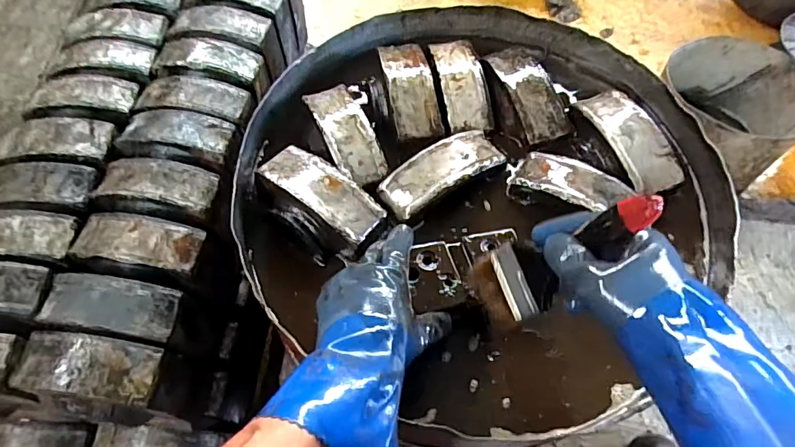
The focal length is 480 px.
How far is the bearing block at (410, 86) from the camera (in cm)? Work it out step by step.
Endpoints: (401, 45), (421, 138)
Physical size ~ 12.6 cm
Size in the image = sqrt((421 - 401)**2 + (138 - 45)**2) = 95 px
Distance = focal length * physical size / size in the image = 480 * 12.6 / 95 = 63.7 cm
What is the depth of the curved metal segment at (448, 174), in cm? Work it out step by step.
Endpoints: (384, 203), (489, 141)
Physical size ~ 14.7 cm
Size in the image = sqrt((489 - 384)**2 + (203 - 141)**2) = 122 px
Distance = focal length * physical size / size in the image = 480 * 14.7 / 122 = 57.8 cm
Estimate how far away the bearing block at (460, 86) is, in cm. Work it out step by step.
Endpoints: (451, 41), (474, 129)
Physical size ~ 12.2 cm
Size in the image = sqrt((474 - 451)**2 + (129 - 41)**2) = 91 px
Distance = focal length * physical size / size in the image = 480 * 12.2 / 91 = 64.4 cm
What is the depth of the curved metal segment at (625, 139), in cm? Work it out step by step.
Endpoints: (599, 93), (671, 189)
Physical size ~ 14.7 cm
Size in the image = sqrt((671 - 599)**2 + (189 - 93)**2) = 120 px
Distance = focal length * physical size / size in the image = 480 * 14.7 / 120 = 58.8 cm
